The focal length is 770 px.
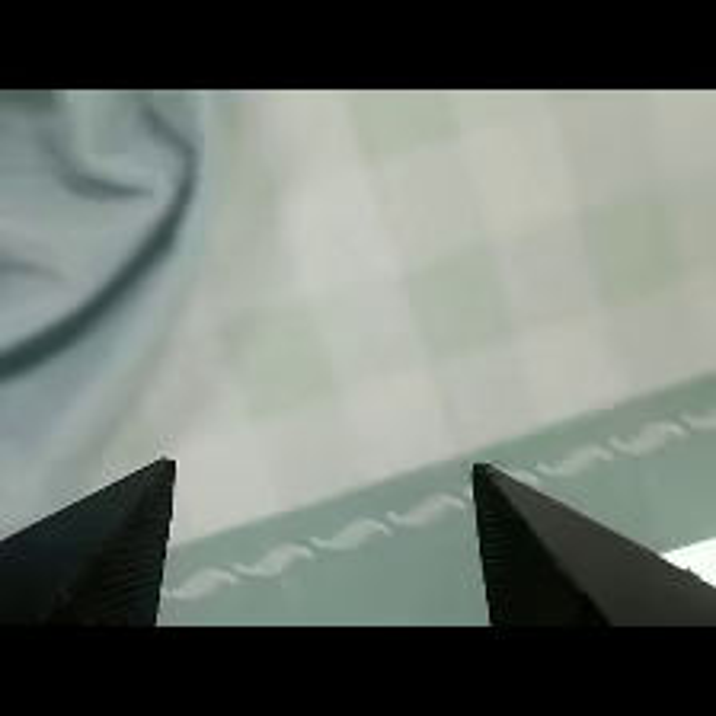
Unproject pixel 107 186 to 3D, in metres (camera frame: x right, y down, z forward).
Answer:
(-0.085, -0.069, 0.290)

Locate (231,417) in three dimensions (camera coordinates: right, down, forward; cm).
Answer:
(-4.2, 1.9, 31.7)

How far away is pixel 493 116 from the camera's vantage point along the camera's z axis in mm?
304

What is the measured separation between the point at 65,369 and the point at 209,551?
0.10 meters

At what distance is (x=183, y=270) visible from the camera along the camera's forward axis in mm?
301

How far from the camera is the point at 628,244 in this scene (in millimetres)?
324

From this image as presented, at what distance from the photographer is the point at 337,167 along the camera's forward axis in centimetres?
30.0

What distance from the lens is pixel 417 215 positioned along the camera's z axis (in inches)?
12.15

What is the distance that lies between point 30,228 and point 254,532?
15.2 centimetres

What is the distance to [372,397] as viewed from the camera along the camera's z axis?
32.3cm

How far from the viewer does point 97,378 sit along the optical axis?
308 millimetres

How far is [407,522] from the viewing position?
335 mm

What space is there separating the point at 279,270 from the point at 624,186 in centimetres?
14.7

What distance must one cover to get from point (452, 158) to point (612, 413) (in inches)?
5.20

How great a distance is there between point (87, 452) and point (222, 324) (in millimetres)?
77

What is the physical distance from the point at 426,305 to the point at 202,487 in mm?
120

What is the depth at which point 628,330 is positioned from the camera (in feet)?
1.09

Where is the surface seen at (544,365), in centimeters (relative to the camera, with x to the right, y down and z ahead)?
(9.1, -0.2, 32.9)
